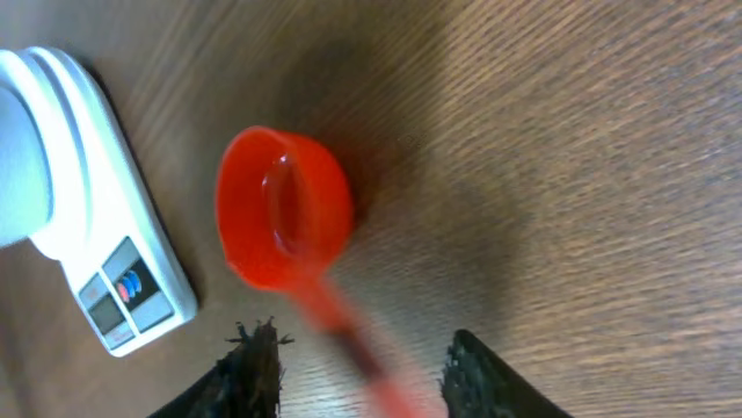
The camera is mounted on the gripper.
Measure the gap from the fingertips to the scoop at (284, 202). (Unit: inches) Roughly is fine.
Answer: 3 in
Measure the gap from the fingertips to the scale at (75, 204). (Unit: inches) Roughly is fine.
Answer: 9 in
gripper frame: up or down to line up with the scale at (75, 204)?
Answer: down
